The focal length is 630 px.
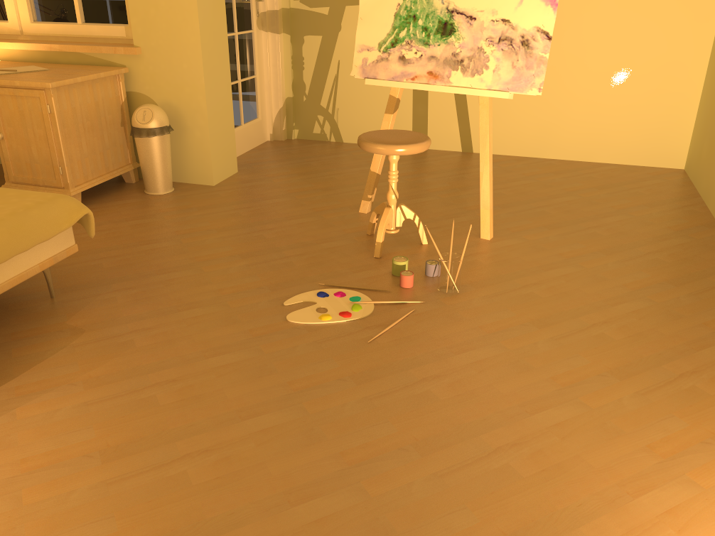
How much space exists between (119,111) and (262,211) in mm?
1176

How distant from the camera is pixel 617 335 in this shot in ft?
7.86

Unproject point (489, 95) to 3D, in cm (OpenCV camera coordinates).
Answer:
(64, -84, 305)

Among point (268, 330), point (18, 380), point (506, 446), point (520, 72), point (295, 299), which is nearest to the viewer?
point (506, 446)

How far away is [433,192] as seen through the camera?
13.1 feet

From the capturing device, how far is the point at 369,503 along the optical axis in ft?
5.31

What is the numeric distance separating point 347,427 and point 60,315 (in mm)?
1339

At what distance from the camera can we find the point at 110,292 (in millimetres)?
2692

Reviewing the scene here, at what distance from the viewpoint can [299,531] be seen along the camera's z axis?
154 centimetres

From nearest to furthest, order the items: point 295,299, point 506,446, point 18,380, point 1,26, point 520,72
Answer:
point 506,446
point 18,380
point 295,299
point 520,72
point 1,26

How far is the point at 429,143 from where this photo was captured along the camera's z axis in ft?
9.58

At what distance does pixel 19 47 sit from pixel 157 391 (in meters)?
3.08

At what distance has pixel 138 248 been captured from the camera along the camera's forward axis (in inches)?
123

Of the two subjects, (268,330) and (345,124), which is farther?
(345,124)

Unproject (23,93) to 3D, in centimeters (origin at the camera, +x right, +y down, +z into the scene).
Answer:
(-180, -94, 339)

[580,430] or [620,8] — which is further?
[620,8]

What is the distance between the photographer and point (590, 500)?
164cm

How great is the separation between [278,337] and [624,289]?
1523 mm

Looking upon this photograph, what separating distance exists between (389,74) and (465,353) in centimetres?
171

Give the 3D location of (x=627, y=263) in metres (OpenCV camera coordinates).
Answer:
(1.29, -0.02, 3.00)

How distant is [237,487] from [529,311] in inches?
55.7

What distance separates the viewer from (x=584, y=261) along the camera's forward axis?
3024 mm
